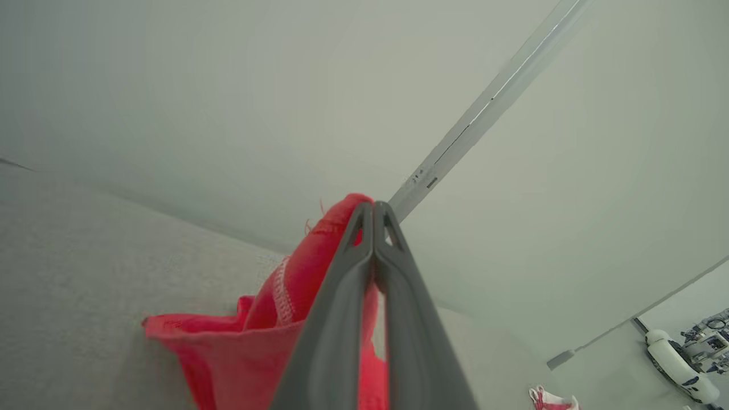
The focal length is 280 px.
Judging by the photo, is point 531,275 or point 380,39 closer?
point 380,39

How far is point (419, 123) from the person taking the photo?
0.63 metres

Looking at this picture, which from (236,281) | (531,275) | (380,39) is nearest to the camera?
(236,281)

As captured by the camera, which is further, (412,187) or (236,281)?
(412,187)

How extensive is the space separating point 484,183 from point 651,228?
0.71 meters

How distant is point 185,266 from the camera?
12.63 inches

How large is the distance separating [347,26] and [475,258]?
76.6cm

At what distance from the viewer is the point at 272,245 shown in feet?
2.50

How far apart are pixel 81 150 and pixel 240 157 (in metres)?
0.33

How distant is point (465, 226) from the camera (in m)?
0.82

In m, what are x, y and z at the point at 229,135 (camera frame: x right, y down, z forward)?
(-0.284, -0.127, 0.583)

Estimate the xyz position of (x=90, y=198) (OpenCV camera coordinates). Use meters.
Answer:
(-0.333, 0.003, 0.324)

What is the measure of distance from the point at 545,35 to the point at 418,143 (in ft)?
1.10

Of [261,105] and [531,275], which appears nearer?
[261,105]

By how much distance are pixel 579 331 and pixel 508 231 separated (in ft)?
2.89

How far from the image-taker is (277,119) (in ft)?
1.91

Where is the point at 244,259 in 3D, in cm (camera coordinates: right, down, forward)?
(-16.5, 8.8, 37.9)

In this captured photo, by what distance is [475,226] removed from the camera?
828 millimetres

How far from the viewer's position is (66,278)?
241 mm

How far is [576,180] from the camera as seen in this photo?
76.9 centimetres

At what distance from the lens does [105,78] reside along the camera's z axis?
0.49 metres

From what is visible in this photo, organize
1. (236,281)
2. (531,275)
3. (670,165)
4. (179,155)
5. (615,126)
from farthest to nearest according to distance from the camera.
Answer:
(531,275)
(670,165)
(615,126)
(179,155)
(236,281)

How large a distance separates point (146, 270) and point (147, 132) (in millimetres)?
398
